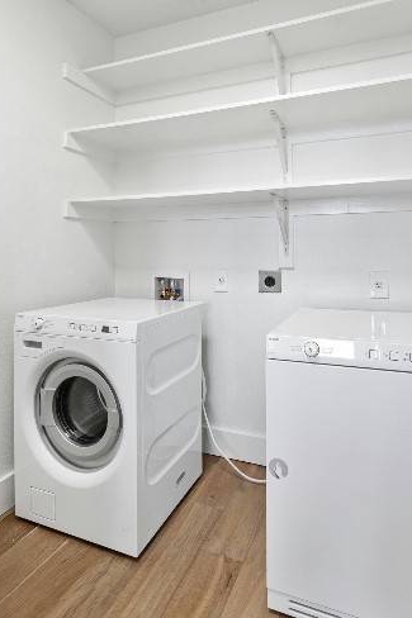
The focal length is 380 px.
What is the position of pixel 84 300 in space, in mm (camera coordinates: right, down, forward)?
(-596, -62, 1922)

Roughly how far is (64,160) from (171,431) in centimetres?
129

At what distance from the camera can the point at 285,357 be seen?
106 centimetres

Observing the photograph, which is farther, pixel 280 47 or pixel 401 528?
pixel 280 47

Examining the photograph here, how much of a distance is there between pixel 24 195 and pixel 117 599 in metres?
1.44

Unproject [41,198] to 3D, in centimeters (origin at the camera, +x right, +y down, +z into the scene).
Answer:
(-72, -50, 164)

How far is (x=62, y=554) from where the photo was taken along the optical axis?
1443 mm

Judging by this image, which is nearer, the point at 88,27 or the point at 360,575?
the point at 360,575

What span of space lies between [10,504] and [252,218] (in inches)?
60.4

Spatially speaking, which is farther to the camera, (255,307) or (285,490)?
(255,307)

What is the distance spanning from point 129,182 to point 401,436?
5.70ft

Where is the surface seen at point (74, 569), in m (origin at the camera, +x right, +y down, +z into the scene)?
(-0.41, 0.81, 1.38)

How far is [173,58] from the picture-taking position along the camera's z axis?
1579 millimetres

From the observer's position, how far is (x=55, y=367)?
147 cm

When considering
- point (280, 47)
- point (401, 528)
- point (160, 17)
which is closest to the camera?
point (401, 528)

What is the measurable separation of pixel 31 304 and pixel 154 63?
1230 mm

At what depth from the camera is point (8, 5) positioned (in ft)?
4.58

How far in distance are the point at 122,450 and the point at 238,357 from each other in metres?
0.73

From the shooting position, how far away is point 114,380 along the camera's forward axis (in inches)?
51.4

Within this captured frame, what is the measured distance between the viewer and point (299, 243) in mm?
1650

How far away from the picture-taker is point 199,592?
4.16 ft

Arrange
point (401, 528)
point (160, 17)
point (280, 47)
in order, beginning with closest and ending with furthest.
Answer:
point (401, 528) < point (280, 47) < point (160, 17)

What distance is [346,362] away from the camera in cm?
98
